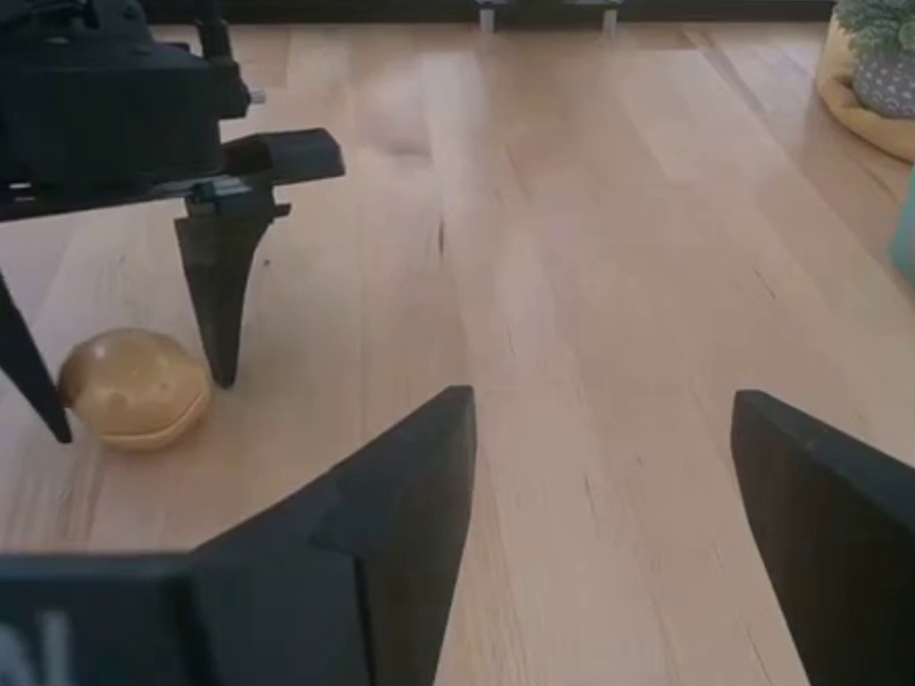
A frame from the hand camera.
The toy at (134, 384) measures 4.8 cm across.
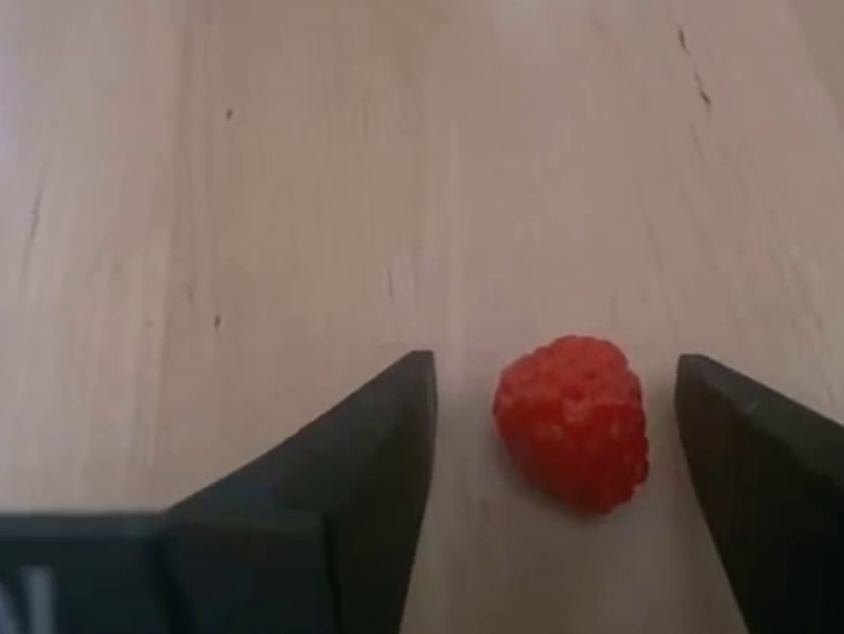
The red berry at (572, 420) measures 2.3 cm across.
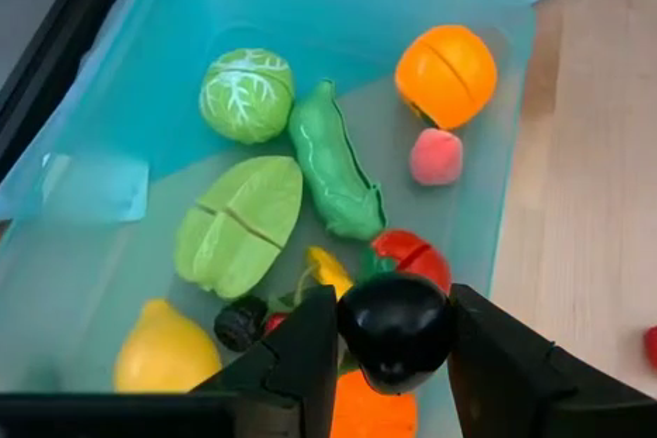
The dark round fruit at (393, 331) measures 2.3 cm across.
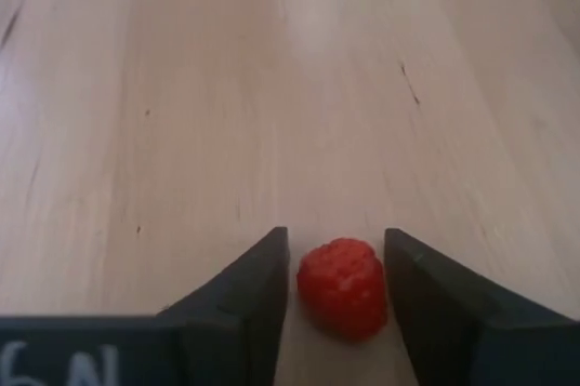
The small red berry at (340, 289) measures 2.4 cm across.
